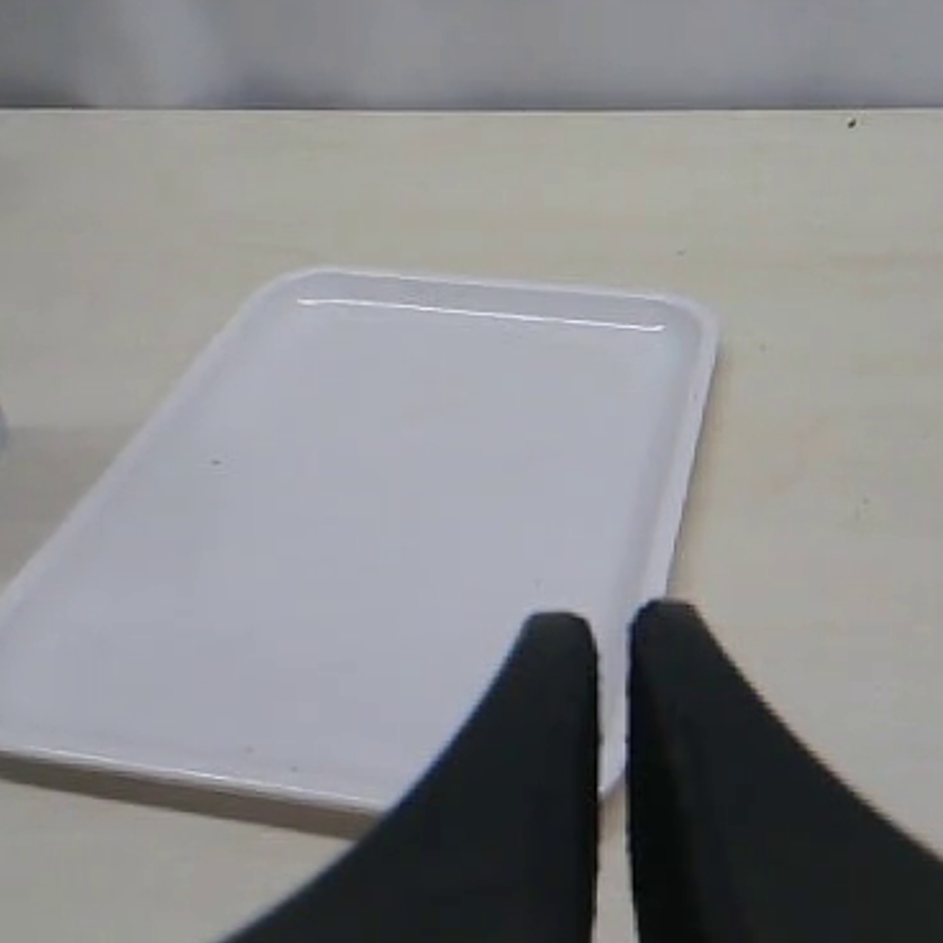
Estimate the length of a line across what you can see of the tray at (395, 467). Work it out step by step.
Physical size ≈ 19.9 cm
Edge pixels: (89, 490), (664, 578)
Apparent size = sqrt((664 - 89)^2 + (578 - 490)^2) = 582 px
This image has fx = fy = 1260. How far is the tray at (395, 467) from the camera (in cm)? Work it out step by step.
Distance = focal length * physical size / apparent size = 1260 * 19.9 / 582 = 43.1 cm
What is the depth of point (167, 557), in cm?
41.0
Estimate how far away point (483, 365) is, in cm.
49.9
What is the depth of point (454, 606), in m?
0.389
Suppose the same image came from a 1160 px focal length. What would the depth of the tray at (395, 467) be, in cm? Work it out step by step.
Distance = focal length * physical size / apparent size = 1160 * 19.9 / 582 = 39.7 cm
